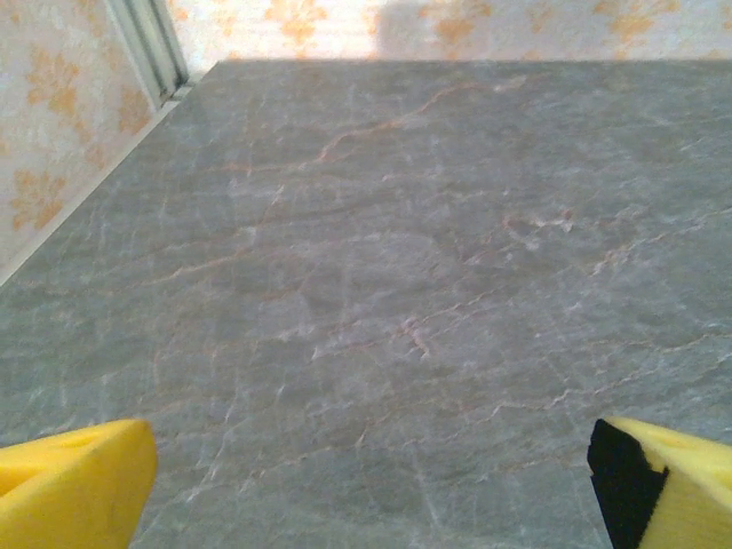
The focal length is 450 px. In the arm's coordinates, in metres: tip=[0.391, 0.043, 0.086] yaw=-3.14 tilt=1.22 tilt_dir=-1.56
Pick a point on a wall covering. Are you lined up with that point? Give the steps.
Wall covering: pixel (74, 103)
Spot straight below the gripper: (377, 539)
Offset right in the picture ~ -0.248 m
Offset up in the picture ~ 0.323 m
Picture right, in the arm's axes = (cos(yaw), sin(yaw)) = (cos(-3.14), sin(-3.14)) = (-1.000, -0.002)
Picture up, in the arm's axes = (-sin(yaw), cos(yaw)) = (0.002, -1.000)
Move = offset right * picture right + offset up * picture up = -0.248 * (-1.000, -0.002) + 0.323 * (0.002, -1.000) = (0.249, -0.323) m
Target = tip + move = (0.391, 0.043) + (0.249, -0.323) = (0.640, -0.280) m
Length of the move = sqrt(0.249**2 + (-0.323)**2) = 0.408 m
Lined up (within 0.02 m)? 0.408 >= 0.02, so no
